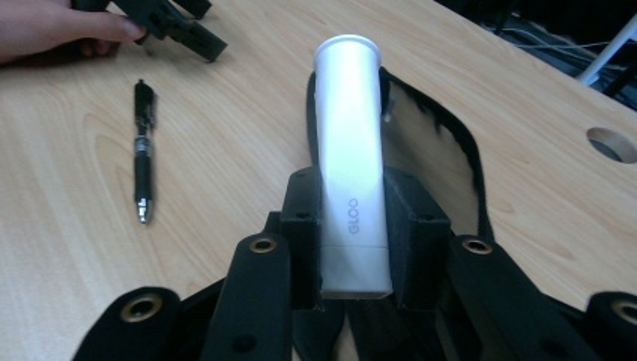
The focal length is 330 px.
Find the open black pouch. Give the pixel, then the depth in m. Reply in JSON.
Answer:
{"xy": [442, 142], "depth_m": 0.211}

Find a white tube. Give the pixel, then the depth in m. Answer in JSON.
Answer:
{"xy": [347, 134], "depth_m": 0.114}

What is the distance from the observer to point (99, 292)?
0.19 metres

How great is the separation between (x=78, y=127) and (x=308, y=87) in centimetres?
19.2

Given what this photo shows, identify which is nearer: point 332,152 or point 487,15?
point 332,152

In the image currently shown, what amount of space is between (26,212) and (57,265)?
48 millimetres

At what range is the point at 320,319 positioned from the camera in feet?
0.59

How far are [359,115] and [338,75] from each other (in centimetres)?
2.2

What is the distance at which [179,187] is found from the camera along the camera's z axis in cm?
23.5

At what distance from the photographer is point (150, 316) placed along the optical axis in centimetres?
5.6

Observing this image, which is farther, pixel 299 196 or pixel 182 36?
pixel 182 36

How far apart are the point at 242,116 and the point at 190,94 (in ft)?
0.18

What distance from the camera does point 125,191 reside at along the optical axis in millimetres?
227

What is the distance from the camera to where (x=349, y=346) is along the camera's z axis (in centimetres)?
18.5

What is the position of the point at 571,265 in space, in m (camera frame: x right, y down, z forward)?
(0.184, 0.062, 0.235)

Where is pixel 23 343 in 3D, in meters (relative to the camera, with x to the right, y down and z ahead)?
(-0.152, 0.084, 0.168)

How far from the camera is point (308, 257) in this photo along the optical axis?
77mm

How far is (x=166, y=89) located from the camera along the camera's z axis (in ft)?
0.97

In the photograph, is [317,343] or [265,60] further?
[265,60]
